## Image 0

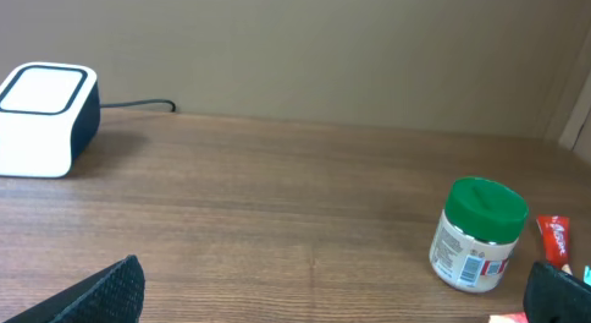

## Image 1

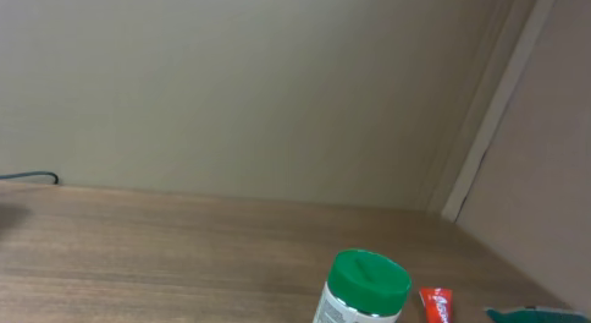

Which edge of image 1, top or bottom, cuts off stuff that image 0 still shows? bottom
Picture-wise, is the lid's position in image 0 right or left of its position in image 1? right
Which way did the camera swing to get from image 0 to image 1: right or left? right
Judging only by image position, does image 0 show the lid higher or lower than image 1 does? higher
